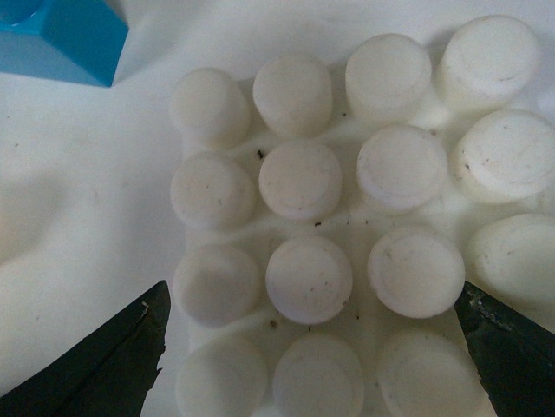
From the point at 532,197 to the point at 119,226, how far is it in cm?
15.6

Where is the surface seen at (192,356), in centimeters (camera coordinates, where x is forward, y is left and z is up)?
(10.2, 2.5, -4.3)

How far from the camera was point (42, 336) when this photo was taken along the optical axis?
0.152 meters

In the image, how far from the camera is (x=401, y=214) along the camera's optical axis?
107 mm

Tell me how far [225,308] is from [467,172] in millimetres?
81

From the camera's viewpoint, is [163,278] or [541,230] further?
[163,278]

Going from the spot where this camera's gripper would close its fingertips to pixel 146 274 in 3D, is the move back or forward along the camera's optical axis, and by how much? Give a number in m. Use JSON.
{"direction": "forward", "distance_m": 0.045}

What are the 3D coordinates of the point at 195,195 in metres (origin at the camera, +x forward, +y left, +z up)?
(0.109, 0.026, 0.005)

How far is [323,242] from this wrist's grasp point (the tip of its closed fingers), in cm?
1.5

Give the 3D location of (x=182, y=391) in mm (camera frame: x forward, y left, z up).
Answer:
(98, 27, -51)

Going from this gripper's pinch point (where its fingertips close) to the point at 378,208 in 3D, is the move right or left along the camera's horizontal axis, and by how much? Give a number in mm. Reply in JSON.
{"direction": "right", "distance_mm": 23}

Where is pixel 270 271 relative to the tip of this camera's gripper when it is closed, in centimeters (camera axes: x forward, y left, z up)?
(0.1, 1.0, 0.5)

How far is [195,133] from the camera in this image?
11.3 cm

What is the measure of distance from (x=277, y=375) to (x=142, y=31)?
167mm

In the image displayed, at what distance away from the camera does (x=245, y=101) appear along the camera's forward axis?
12.6 centimetres

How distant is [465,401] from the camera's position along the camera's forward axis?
0.084 m

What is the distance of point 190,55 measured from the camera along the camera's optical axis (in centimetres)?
16.0

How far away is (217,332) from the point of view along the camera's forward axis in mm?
117

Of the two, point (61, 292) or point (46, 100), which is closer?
point (61, 292)

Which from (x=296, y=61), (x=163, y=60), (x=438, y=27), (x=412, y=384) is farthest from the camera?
(x=163, y=60)

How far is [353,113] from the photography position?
119 millimetres

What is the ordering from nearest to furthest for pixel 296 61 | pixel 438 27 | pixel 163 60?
pixel 296 61
pixel 438 27
pixel 163 60

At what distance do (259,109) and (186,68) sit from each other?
2.67 inches

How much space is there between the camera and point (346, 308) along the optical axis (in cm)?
11.1

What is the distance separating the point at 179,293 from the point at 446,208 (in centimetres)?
8.8

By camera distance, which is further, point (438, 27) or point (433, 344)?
point (438, 27)

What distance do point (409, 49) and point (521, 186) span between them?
0.051 metres
